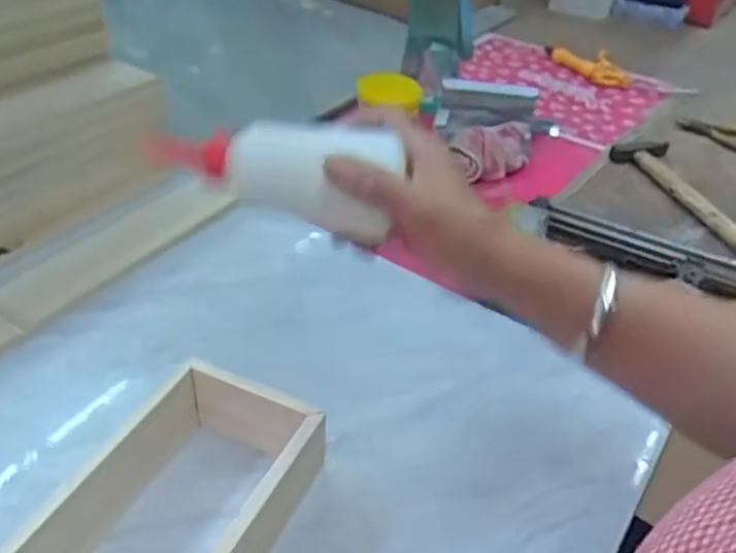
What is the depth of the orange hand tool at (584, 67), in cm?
105.4
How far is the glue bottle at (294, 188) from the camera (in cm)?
40.2
